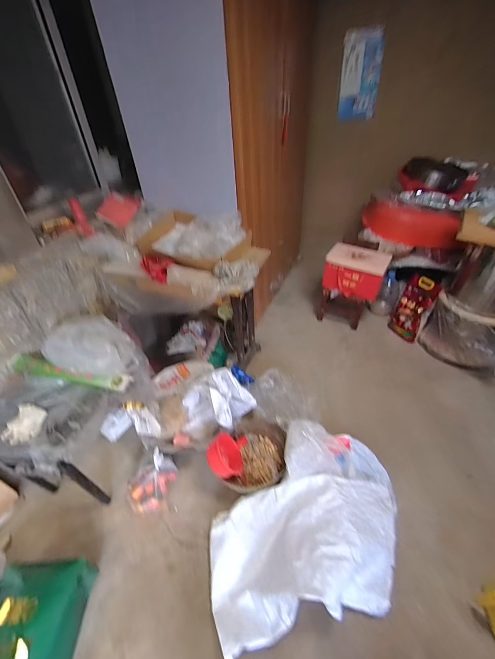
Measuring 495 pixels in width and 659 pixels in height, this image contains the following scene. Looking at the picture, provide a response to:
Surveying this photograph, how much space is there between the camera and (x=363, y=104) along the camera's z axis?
221.7 centimetres

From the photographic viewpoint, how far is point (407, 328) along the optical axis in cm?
209.5

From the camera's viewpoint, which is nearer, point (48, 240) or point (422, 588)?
point (422, 588)

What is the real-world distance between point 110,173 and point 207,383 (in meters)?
1.287

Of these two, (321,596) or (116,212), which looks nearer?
(321,596)

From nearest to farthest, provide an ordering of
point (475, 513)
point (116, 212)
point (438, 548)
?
point (438, 548) < point (475, 513) < point (116, 212)

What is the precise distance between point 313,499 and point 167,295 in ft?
3.557

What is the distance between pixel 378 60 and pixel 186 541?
3179 mm

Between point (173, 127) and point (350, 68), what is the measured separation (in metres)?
1.624

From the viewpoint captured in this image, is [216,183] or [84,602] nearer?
[84,602]

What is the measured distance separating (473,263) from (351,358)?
2.983ft

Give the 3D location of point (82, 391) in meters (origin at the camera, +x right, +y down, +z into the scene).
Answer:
(-0.630, 0.237, 1.101)

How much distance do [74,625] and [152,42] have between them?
2217 mm

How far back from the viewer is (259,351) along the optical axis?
196.8cm

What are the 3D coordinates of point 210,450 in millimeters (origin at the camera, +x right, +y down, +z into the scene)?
(-158, 519, 1237)

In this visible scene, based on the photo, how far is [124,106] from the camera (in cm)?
139.3

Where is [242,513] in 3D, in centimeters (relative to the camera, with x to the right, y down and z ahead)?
(-2.0, 75.2, 117.7)

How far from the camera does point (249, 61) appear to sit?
1.258 metres

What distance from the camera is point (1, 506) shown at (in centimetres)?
120.8

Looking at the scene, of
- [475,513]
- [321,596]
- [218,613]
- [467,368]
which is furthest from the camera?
[467,368]

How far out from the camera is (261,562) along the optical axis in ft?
3.397

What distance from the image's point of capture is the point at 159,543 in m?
1.169

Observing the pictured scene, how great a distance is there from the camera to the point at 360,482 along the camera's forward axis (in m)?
1.206
